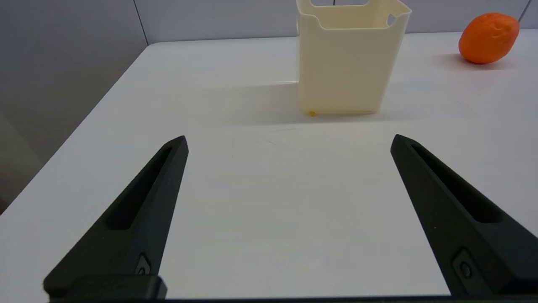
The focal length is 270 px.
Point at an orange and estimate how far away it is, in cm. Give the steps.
Location: (492, 30)
Endpoints: (467, 27), (510, 48)
Apparent size = √((510 − 467)² + (48 − 27)²) = 48 px
True size ≈ 7.2 cm
Depth = focal length × true size ÷ apparent size = 270 × 7.2 ÷ 48 = 40.5 cm
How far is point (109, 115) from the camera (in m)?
0.374
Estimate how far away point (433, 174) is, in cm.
9.3
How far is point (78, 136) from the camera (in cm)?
33.7
